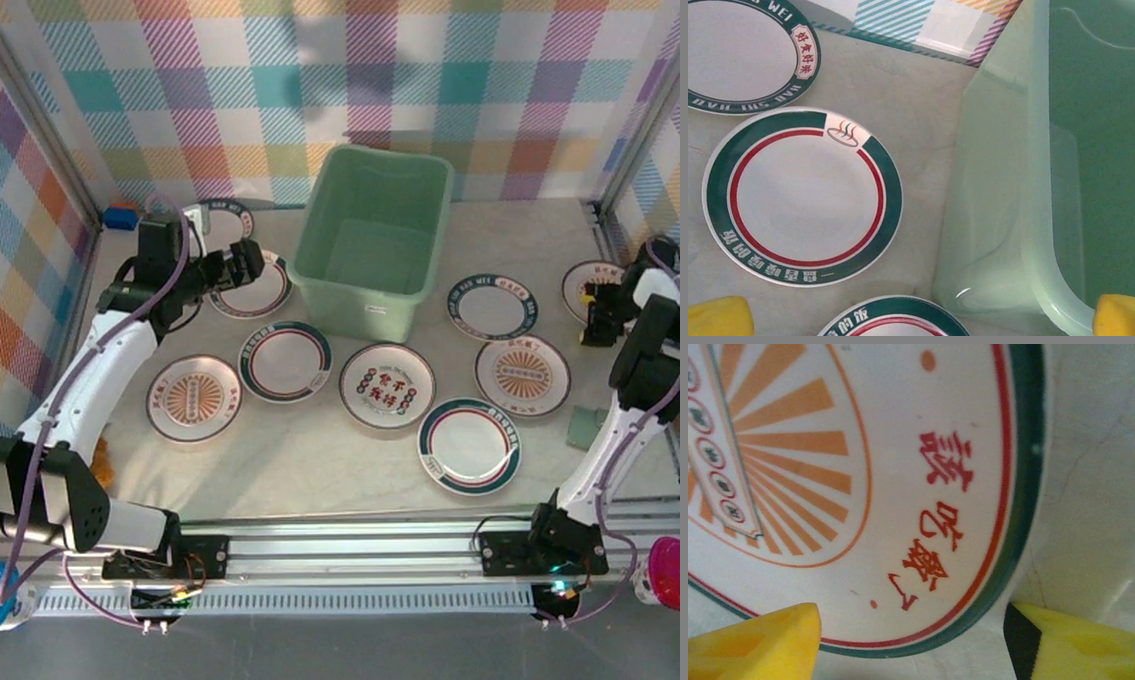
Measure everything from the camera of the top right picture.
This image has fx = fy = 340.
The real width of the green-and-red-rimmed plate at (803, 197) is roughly 179 millimeters.
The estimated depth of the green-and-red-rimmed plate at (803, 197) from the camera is 332 millimeters.
